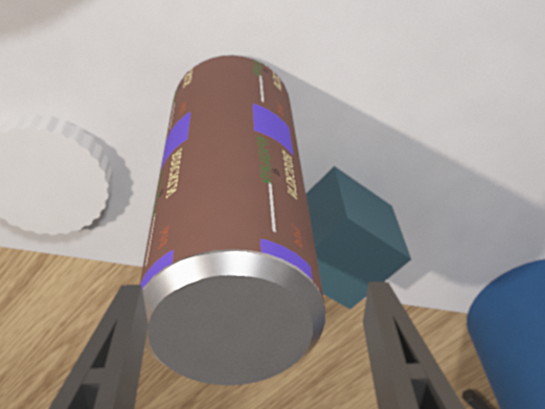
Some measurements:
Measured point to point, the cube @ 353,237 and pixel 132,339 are 6.9 inches apart.
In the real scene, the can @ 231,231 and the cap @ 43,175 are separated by 6.0 inches, point to point.
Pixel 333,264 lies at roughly 10.8 inches from the camera.
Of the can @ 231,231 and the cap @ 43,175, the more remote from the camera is the cap.
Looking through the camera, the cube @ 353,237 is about 10.4 inches away.
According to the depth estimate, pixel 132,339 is 3.9 inches from the camera.
